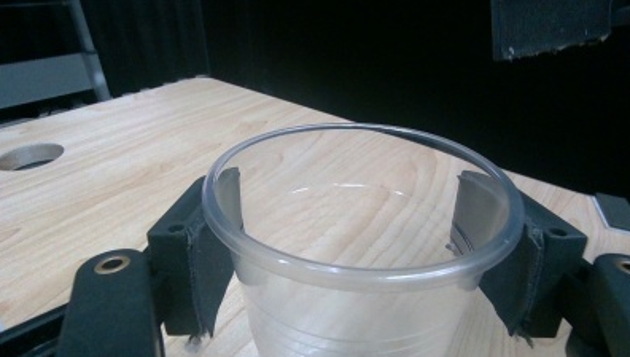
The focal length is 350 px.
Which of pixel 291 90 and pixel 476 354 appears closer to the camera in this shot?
pixel 476 354

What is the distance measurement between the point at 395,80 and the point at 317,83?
32.2cm

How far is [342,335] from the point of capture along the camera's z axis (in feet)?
0.224

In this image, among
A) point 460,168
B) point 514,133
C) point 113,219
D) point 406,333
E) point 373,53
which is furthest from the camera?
point 373,53

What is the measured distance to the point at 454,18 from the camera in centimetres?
68.4

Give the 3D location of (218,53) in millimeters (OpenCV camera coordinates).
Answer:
(-381, -494, 1373)

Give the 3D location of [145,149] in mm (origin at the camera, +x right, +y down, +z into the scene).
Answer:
(-156, -27, 319)

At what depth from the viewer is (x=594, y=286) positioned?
6.3 centimetres

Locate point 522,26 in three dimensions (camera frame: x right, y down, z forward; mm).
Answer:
(72, -53, 120)

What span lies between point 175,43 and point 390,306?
2482 millimetres

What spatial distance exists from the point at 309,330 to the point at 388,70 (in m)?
0.839

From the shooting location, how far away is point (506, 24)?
0.120m

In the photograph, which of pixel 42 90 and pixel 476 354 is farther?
pixel 42 90

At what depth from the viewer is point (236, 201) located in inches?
3.87

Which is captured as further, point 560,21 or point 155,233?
point 560,21

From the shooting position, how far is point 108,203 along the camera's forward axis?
24.8 centimetres

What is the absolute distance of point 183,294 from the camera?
7.4 centimetres

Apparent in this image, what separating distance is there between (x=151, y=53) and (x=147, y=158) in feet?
6.985

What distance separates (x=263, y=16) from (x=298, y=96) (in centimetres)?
32.3

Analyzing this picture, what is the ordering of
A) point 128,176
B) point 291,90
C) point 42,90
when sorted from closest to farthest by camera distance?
point 128,176, point 291,90, point 42,90

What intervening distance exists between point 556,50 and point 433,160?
0.196 ft

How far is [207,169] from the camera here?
11.46 inches

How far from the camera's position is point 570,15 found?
0.387 feet
